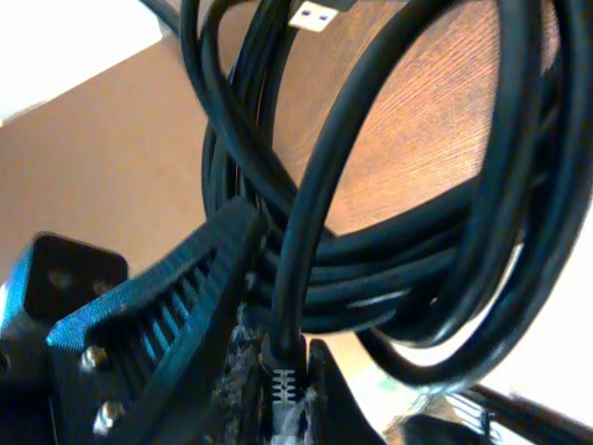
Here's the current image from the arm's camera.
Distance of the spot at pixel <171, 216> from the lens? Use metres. I'd say 0.82m.
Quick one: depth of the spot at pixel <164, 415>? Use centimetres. The depth is 9cm.
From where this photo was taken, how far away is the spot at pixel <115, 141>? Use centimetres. Looks like 80cm.
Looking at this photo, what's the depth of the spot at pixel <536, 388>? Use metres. Its depth is about 0.35m.
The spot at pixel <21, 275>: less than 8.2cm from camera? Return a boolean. False
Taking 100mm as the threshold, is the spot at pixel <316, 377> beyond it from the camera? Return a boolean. False
